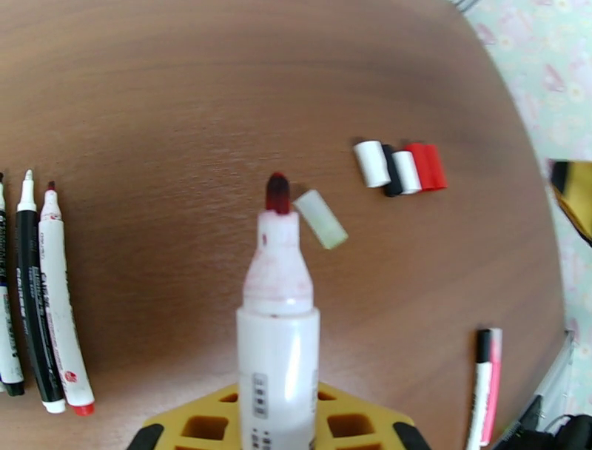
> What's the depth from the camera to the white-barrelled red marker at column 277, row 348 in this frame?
0.049 m
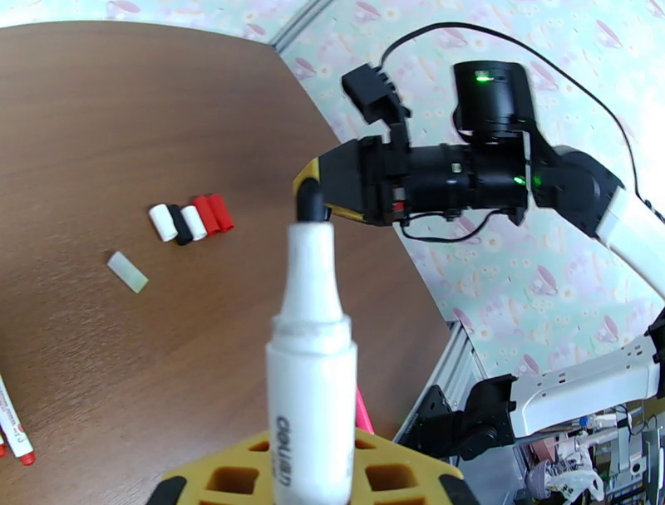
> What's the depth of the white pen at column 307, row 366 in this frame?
0.048 m
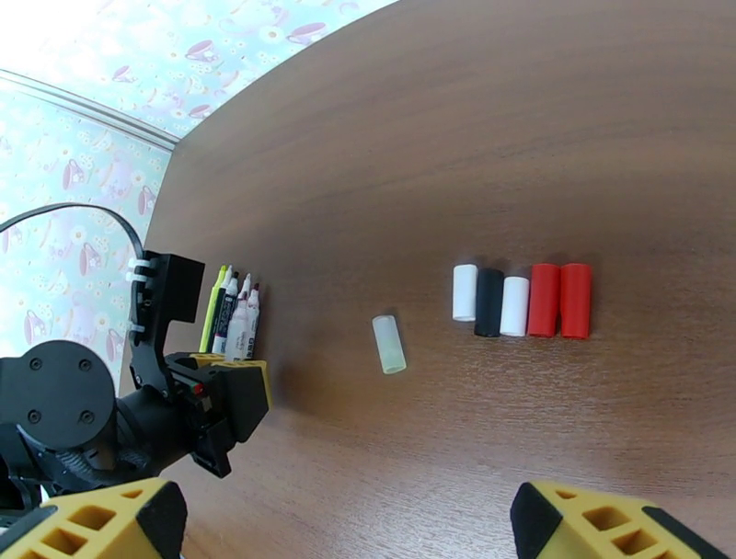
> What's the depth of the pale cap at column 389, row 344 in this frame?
0.251 m
